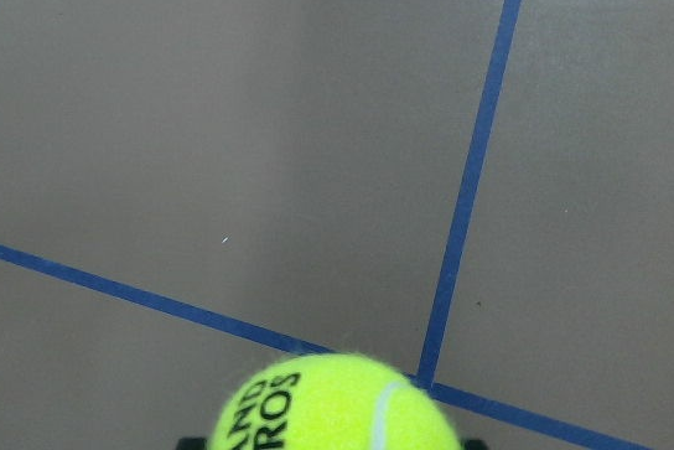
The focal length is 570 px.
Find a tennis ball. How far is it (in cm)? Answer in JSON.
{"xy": [312, 401], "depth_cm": 13.1}
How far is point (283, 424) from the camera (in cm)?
12.7
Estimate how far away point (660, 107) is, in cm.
34.3
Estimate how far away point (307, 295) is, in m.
0.370
